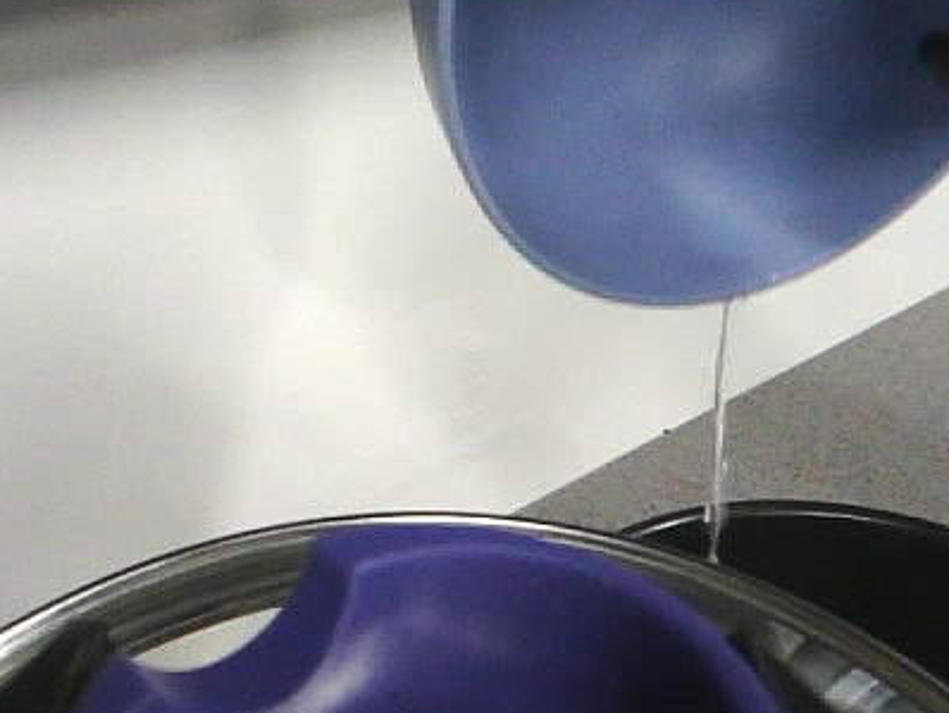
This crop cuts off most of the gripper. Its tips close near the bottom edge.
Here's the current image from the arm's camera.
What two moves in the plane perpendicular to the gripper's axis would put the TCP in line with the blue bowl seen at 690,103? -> 7.2cm right, 3.2cm up
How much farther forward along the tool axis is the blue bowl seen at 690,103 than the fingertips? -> 20.0cm
